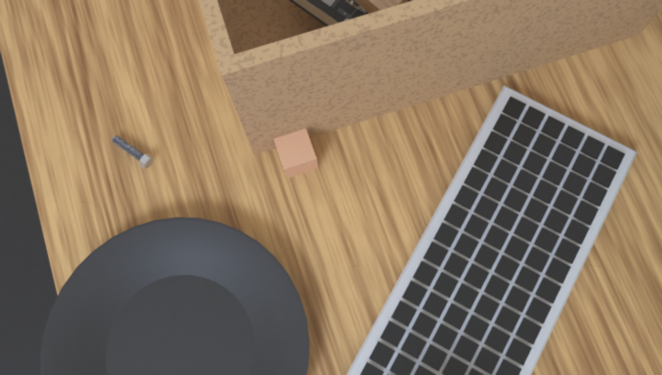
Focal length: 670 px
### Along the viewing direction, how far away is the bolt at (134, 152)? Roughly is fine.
The bolt at (134, 152) appears at a camera distance of 601 mm.

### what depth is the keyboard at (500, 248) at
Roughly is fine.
The camera sees the keyboard at (500, 248) at a depth of 564 mm.

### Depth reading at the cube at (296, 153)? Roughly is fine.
The distance from the camera to the cube at (296, 153) is 576 mm.

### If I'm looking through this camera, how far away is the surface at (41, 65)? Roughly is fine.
The camera sees the surface at (41, 65) at a depth of 636 mm.

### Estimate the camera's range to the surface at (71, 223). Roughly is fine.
The camera is separated from the surface at (71, 223) by 594 mm.

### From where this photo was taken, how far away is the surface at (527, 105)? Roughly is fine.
The camera is separated from the surface at (527, 105) by 601 mm.

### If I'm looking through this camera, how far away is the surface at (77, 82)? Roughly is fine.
The distance between the camera and the surface at (77, 82) comes out to 630 mm.

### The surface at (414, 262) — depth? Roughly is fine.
The distance between the camera and the surface at (414, 262) comes out to 565 mm.

